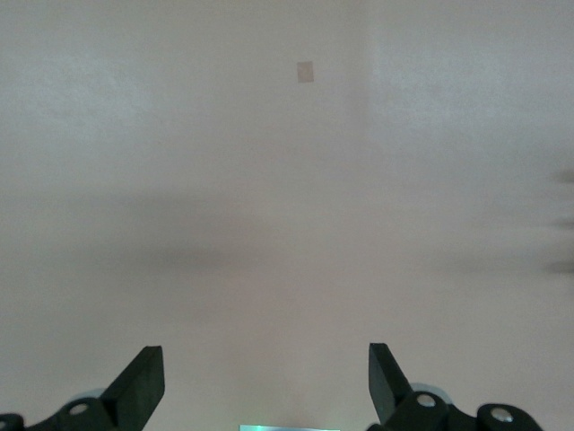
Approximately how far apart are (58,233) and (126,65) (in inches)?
11.94

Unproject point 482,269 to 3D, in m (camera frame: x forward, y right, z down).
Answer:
(0.584, 0.325, 0.085)

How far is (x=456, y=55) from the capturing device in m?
0.511

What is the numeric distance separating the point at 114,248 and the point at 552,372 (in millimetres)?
806

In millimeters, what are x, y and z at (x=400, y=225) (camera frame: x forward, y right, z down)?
(571, 182, 11)

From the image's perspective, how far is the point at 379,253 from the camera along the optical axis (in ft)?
1.909

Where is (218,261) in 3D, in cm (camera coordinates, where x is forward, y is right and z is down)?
(59.2, -12.2, 7.2)

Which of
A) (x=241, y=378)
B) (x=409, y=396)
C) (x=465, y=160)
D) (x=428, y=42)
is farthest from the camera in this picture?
(x=241, y=378)

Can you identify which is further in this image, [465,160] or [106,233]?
[106,233]

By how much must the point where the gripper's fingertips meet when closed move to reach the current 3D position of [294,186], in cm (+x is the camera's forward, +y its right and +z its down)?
(39.6, 1.8, -11.5)

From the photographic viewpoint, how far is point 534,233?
1.863 feet

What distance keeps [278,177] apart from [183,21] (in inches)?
10.61

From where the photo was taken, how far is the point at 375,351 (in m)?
0.140

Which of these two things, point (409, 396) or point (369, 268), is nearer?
point (409, 396)

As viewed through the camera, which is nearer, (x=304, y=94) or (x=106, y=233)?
(x=304, y=94)

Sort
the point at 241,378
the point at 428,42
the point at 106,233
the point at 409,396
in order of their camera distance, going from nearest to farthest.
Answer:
the point at 409,396, the point at 428,42, the point at 106,233, the point at 241,378

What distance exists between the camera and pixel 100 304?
61.6 cm

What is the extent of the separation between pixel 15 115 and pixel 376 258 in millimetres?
624

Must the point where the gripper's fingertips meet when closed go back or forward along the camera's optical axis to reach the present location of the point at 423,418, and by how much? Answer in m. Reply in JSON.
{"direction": "back", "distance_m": 0.069}

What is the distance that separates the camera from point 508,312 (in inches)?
23.61

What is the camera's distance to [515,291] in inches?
23.25

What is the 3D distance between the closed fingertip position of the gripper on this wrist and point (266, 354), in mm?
500

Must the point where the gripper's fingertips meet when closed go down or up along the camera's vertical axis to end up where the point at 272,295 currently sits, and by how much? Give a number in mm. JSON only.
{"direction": "down", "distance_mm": 70}

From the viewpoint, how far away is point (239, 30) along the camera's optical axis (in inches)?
20.12

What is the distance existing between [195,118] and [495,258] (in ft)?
1.778

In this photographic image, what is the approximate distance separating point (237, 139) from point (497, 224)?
0.444m

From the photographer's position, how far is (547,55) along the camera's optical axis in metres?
0.508
